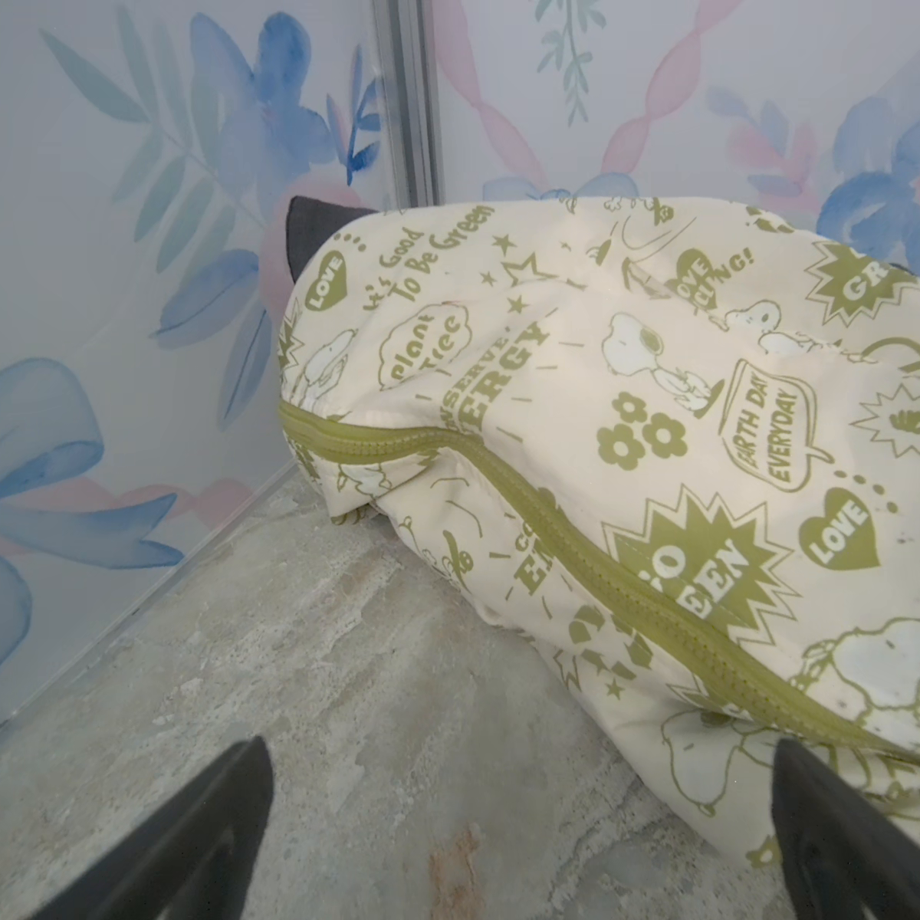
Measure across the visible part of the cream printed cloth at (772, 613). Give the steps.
True size ≈ 24.9 cm
Edge pixels: (687, 820), (912, 276)
Size in pixels = sqrt((912 - 687)^2 + (820 - 276)^2) = 589 px
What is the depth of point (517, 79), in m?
0.408
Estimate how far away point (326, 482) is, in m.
0.232
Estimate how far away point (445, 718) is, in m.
0.223
